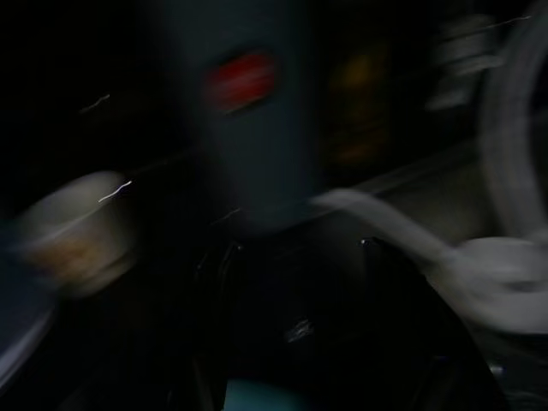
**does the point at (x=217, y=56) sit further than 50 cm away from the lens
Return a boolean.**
false

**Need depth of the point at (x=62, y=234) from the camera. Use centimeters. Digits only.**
26.5

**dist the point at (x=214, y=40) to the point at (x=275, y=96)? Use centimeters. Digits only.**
5.6

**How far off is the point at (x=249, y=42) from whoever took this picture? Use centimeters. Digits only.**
22.9

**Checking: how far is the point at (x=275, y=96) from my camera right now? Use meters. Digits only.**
0.254

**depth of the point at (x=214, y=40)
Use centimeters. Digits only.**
22.3

